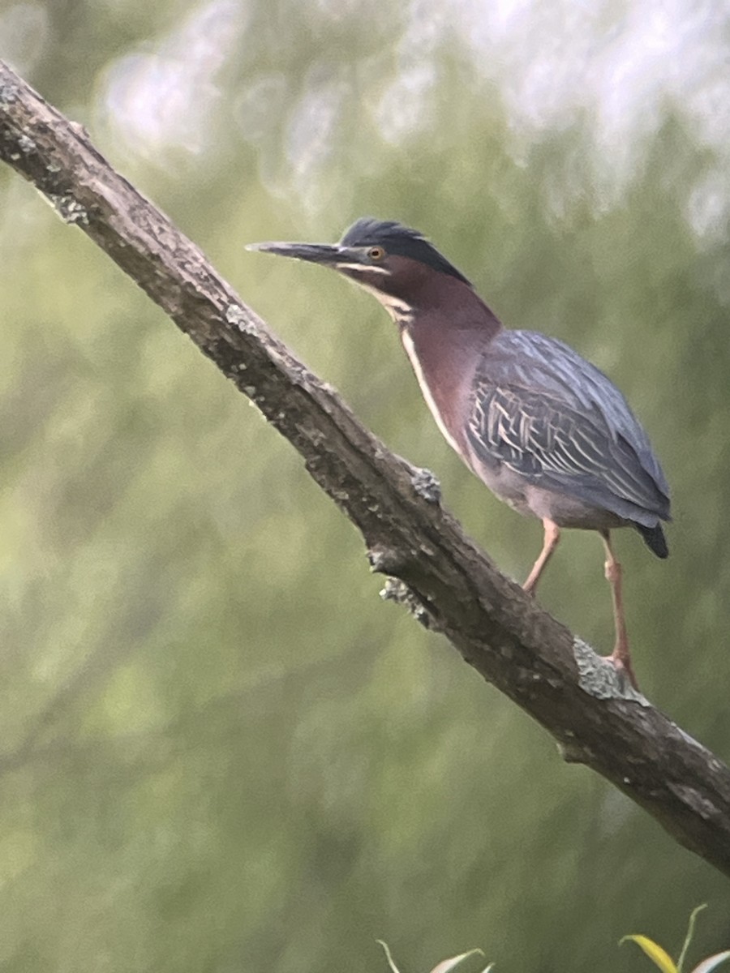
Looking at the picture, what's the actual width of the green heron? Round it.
10 centimetres

